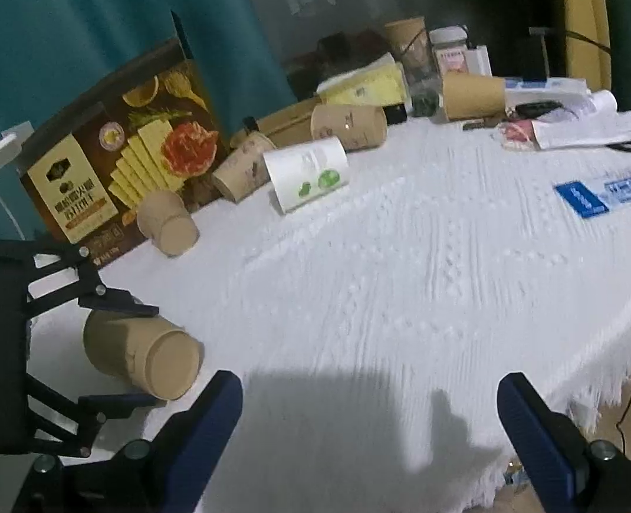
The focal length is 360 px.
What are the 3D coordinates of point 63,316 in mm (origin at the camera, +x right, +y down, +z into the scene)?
(-401, 86, 462)

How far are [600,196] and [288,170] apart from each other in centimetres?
29.8

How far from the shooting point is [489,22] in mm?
847

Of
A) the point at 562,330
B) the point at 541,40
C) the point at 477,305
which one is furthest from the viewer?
the point at 541,40

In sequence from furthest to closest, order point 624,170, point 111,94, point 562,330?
point 111,94 → point 624,170 → point 562,330

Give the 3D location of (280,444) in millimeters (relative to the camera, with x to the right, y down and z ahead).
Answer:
(-23, 107, 188)

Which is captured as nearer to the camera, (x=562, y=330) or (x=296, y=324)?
(x=562, y=330)

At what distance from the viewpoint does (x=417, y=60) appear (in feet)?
1.726

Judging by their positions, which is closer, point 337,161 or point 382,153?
point 337,161

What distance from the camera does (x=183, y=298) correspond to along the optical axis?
35.3 centimetres

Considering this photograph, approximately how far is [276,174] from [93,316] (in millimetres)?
221

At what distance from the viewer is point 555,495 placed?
0.055m

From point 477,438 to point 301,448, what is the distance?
96 millimetres

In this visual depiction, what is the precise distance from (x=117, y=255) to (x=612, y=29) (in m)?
1.188

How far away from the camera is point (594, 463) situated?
53 millimetres

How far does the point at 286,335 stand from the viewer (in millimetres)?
256

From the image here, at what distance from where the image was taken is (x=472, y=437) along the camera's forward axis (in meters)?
0.149

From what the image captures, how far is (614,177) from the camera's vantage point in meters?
0.237

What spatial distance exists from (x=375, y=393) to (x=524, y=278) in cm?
12.2

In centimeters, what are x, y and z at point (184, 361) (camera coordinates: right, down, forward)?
(-9.7, 7.4, 24.2)

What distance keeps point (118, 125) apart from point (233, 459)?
463 mm

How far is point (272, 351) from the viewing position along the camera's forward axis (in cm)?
24.8

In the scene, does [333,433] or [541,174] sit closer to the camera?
[333,433]
